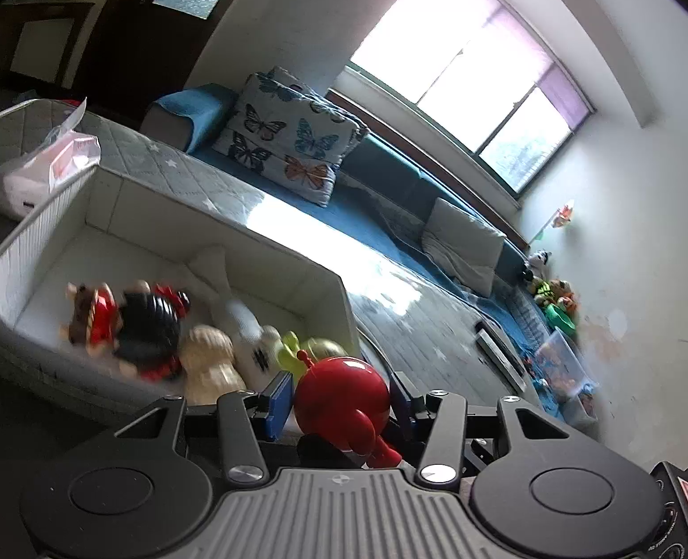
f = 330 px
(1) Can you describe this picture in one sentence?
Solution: A black gripper holds a shiny red toy next to a white box of small toys, with a quilted surface, a blue sofa and a bright window behind.
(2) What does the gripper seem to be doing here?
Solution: It seems to be moving a small toy into or out of a box of toys.
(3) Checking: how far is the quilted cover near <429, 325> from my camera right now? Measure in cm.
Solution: 55 centimetres.
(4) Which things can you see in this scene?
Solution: There is a gripper, a white box, several small toys, a quilted cover, a blue sofa, cushions, a window and a plastic bin.
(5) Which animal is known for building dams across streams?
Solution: The beaver
